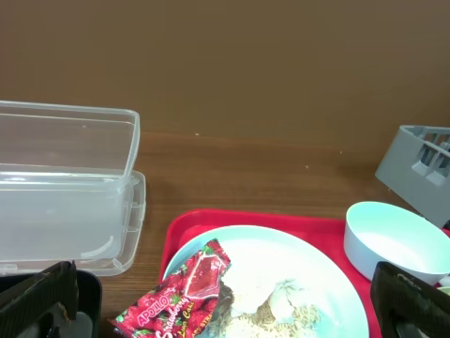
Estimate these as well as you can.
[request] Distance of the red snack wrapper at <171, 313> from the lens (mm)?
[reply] Approx. 237 mm
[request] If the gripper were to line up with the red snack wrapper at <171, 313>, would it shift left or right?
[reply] Left
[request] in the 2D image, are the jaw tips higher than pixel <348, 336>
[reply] Yes
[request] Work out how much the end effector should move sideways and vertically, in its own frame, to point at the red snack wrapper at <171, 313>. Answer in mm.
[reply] Left 42 mm / down 133 mm
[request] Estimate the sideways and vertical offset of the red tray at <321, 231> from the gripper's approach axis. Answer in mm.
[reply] Right 123 mm / down 171 mm
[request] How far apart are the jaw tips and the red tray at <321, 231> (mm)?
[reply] Approx. 324 mm
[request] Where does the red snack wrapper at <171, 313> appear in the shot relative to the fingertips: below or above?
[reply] Below
